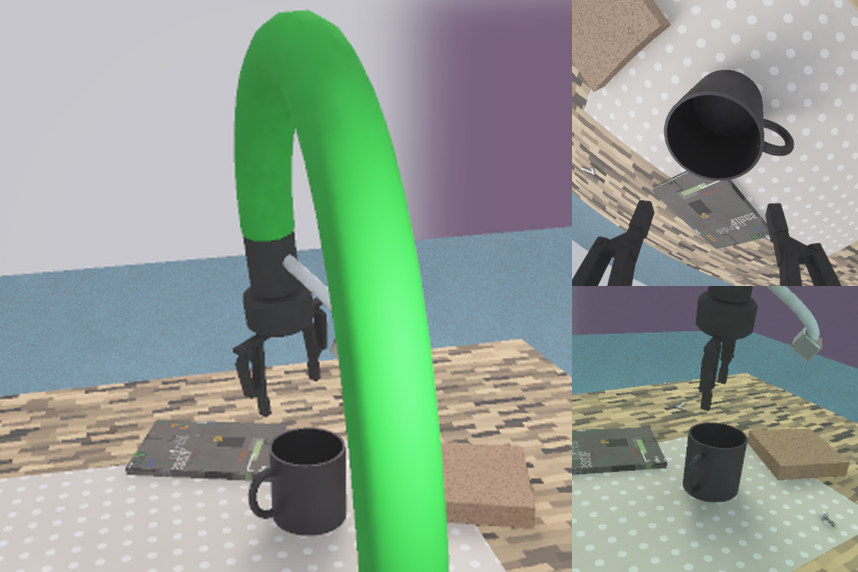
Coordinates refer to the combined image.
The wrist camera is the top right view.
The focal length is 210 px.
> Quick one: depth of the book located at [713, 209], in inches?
Depth: 13.5 inches.
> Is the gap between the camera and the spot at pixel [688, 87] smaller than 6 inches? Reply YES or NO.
NO
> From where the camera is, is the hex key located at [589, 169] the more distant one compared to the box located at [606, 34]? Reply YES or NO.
YES
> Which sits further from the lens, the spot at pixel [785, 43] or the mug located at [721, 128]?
The mug located at [721, 128].
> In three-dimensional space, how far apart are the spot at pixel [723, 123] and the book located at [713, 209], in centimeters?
Looks like 15.9 centimeters.
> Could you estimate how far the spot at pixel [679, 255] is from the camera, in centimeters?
Around 48.6 centimeters.
